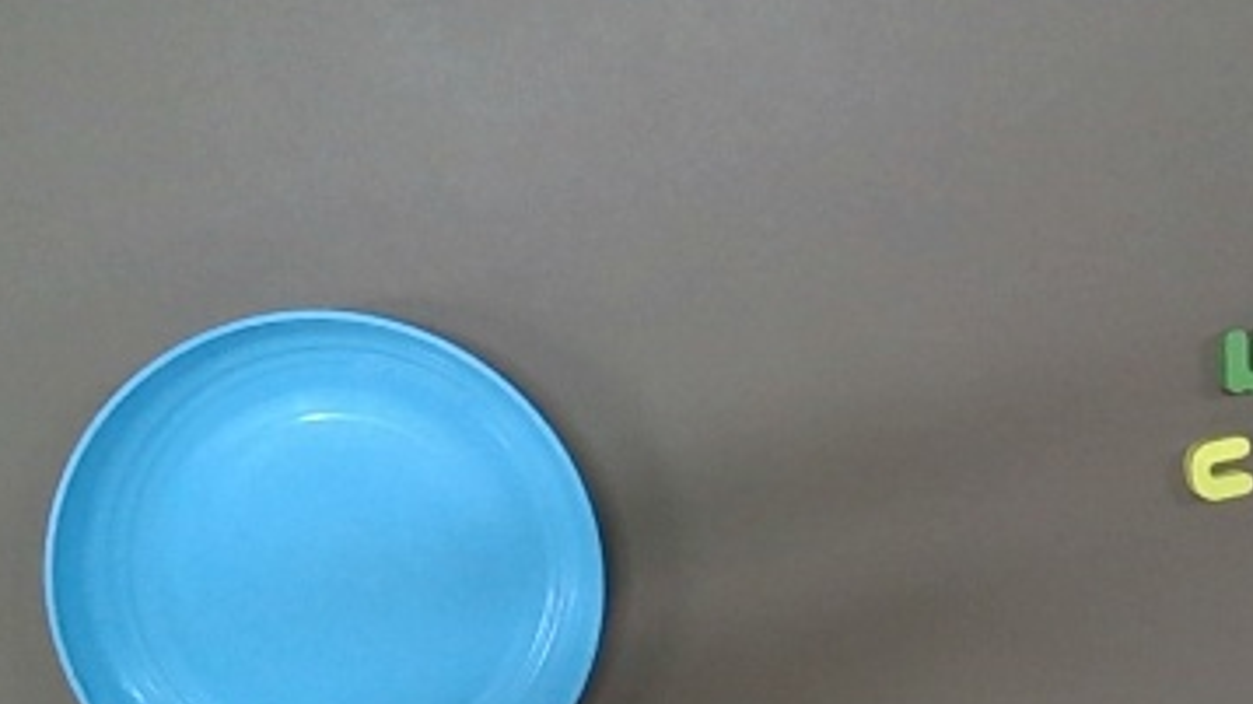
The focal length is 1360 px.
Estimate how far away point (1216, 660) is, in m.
0.535
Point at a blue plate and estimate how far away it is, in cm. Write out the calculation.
Position in the image: (327, 565)
Opposite edges: (47, 579), (603, 579)
Size in the image = 603 - 47 = 556 px
Physical size ≈ 19.7 cm
Depth = focal length * physical size / size in the image = 1360 * 19.7 / 556 = 48.2 cm
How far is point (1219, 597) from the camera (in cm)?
53.1
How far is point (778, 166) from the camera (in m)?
0.497
